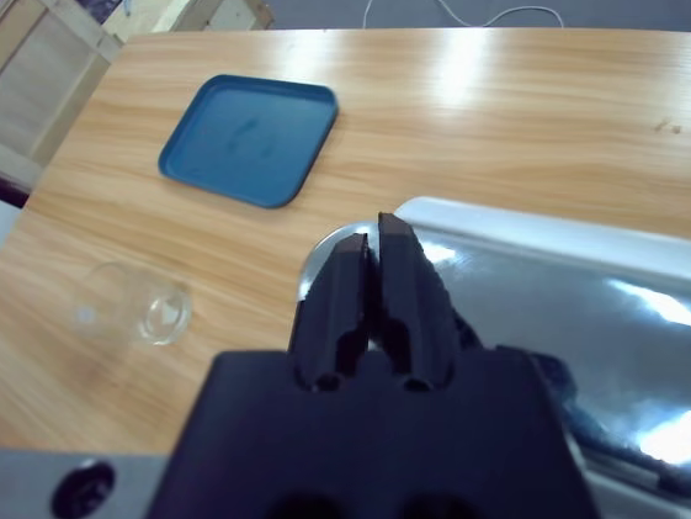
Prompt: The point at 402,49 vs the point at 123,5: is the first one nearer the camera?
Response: Yes

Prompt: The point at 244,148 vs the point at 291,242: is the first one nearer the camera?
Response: No

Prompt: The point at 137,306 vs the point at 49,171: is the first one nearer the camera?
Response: Yes

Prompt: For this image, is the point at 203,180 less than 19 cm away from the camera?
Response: No

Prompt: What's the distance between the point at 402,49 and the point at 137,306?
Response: 41.7 cm

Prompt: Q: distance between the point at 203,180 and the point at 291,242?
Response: 15.7 cm

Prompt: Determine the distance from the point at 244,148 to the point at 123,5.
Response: 129.4 cm

